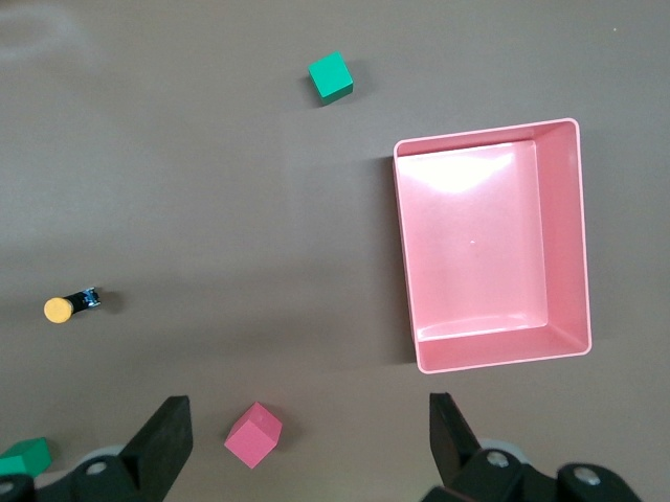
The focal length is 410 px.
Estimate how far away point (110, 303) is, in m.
0.664
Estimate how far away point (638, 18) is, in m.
0.591
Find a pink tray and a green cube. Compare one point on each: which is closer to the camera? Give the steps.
Pink tray: pixel (492, 204), depth ≈ 62.9 cm
Green cube: pixel (331, 77), depth ≈ 56.6 cm
Compare the depths: 56.6 < 62.9
Answer: green cube
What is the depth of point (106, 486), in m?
0.096
